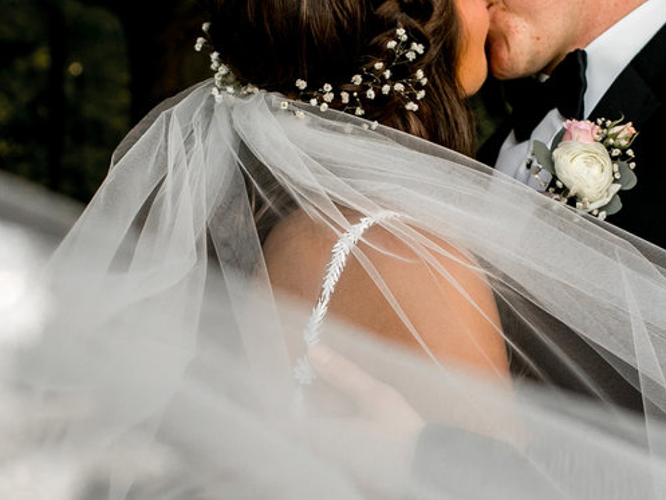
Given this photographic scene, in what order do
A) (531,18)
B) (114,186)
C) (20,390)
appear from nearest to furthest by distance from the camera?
1. (20,390)
2. (114,186)
3. (531,18)

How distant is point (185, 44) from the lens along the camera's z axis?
20.6 feet

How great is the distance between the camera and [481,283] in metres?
2.14

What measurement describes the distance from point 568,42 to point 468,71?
36 centimetres

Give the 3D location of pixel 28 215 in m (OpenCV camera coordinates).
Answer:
(-0.50, -0.06, 2.19)

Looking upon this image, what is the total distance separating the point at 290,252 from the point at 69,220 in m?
0.38

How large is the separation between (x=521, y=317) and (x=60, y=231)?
0.79m

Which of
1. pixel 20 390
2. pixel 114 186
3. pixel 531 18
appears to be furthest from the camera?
pixel 531 18

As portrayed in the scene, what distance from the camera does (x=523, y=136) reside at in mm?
3071

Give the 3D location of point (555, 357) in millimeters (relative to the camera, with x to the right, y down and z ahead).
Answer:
(376, 182, 2128)

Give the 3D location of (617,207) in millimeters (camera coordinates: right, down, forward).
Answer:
(540, -80, 2365)

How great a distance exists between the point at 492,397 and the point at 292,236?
1.54 feet

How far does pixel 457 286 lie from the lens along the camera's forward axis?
6.98 feet

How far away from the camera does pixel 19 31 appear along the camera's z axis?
14.5m

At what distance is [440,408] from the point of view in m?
2.07

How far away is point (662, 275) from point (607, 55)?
0.89 m

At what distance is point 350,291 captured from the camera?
2.19 metres

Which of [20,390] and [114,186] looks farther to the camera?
[114,186]

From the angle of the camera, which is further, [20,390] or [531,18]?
[531,18]

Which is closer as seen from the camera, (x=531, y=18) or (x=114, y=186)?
(x=114, y=186)

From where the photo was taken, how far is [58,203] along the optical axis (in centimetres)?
226

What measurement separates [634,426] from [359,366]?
18.2 inches

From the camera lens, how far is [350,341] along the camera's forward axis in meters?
2.15
